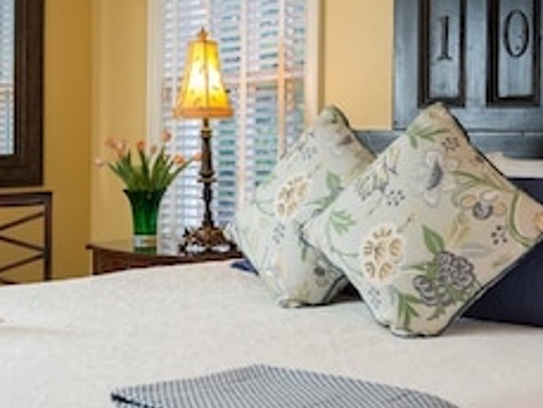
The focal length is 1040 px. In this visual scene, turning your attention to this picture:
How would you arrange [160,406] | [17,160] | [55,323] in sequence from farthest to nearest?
1. [17,160]
2. [55,323]
3. [160,406]

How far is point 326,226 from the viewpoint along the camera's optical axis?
2.62 m

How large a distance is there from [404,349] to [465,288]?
23cm

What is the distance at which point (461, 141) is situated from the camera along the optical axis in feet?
8.38

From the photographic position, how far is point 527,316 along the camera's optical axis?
7.95 feet

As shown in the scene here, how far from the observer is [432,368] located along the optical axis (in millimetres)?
1993

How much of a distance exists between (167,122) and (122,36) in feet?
1.82

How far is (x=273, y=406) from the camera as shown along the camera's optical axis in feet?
5.49

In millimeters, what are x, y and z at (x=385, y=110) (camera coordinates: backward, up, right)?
(-3807, 346, 420)

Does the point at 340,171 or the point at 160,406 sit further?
the point at 340,171

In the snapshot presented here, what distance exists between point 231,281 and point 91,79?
2518mm

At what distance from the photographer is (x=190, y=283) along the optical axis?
3.05 metres

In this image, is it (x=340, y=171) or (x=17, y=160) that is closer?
(x=340, y=171)

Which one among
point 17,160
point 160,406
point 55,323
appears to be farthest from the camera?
point 17,160

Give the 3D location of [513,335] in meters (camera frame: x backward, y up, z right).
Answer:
(-2.32, -0.29, 0.54)

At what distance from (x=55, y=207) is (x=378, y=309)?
122 inches

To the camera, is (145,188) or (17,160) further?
(17,160)

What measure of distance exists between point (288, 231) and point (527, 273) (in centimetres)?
67

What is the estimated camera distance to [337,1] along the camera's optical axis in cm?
397

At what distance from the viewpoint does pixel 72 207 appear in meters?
5.30

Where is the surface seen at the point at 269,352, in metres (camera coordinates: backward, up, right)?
(-2.17, -0.30, 0.00)

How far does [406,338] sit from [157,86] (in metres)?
2.85

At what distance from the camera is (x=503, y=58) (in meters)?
3.33
